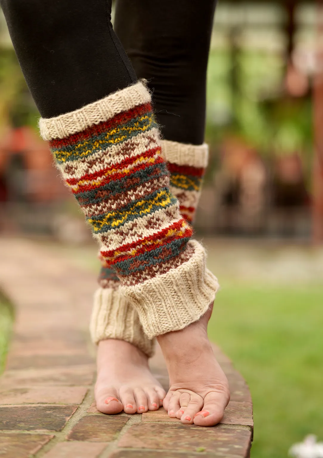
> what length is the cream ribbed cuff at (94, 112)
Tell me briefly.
Probably 0.155 metres.
